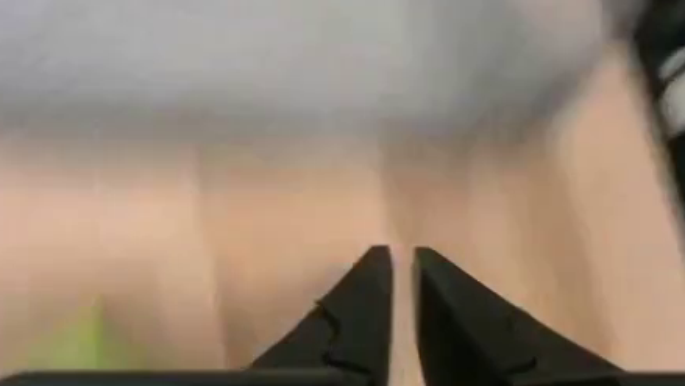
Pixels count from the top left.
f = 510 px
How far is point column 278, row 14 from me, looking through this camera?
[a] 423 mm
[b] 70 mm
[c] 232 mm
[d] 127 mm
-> [d] 127 mm
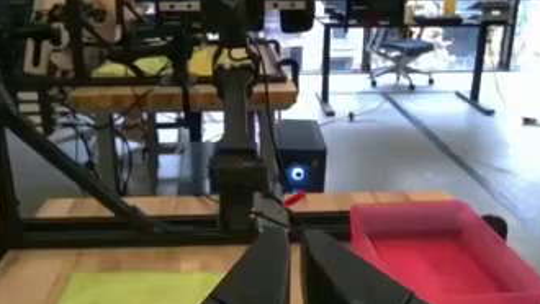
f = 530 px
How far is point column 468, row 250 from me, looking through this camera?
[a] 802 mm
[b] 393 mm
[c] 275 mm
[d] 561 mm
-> [a] 802 mm
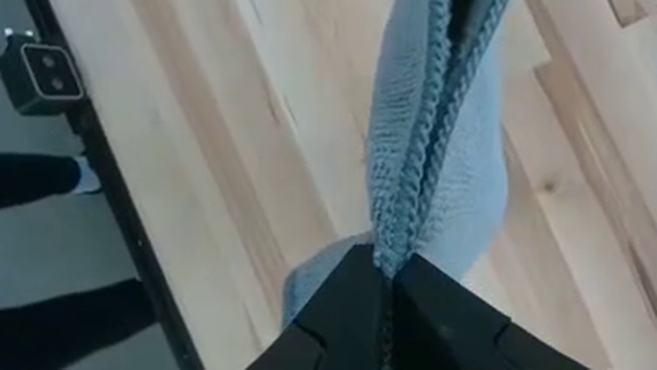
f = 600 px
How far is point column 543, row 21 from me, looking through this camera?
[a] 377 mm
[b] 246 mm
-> [a] 377 mm
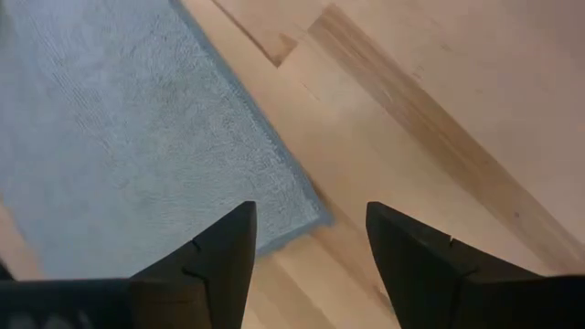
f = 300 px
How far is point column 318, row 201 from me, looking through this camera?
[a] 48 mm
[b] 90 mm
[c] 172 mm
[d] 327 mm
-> [c] 172 mm
